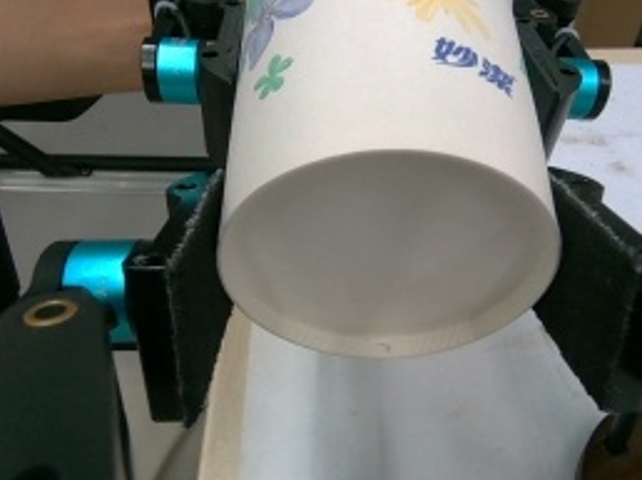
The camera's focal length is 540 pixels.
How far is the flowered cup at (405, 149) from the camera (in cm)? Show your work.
Real span ≈ 4.6 cm
Edges: (232, 149), (541, 149)
Span in pixels = 541 - 232 = 309 px
Distance from the camera = focal length × real span / span in pixels = 540 × 4.6 / 309 = 8.0 cm
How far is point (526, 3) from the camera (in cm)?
15.5
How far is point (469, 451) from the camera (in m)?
0.210
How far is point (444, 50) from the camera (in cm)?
7.5
